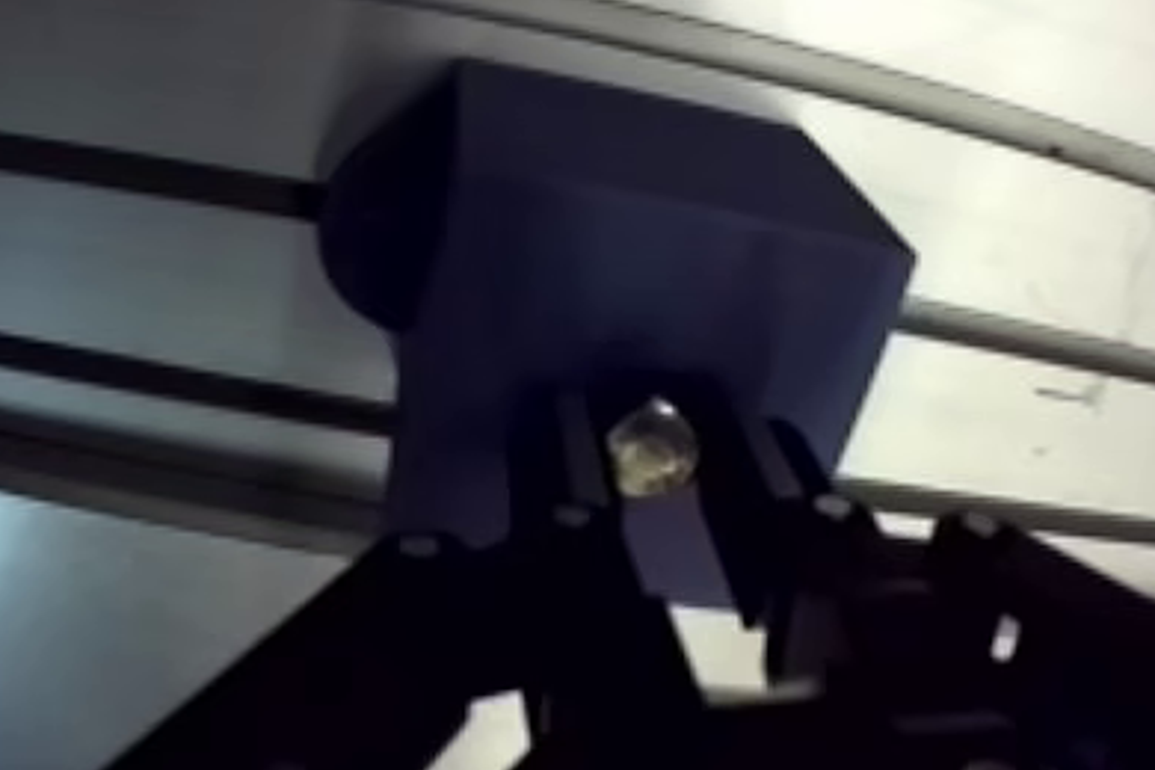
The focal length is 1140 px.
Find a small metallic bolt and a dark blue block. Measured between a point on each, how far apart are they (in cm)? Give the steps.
Small metallic bolt: at (650, 451), depth ≈ 17.4 cm
Dark blue block: at (626, 276), depth ≈ 17.1 cm
Offset across the image ≈ 2.7 cm
Depth offset = 17.4 − 17.1 = 0.3 cm
Total distance = √(offset across the image² + depth offset²) = √(2.7² + 0.3²) = 2.7 cm
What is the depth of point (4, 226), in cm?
24.1
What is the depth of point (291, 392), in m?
0.266
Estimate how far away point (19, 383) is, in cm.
26.0
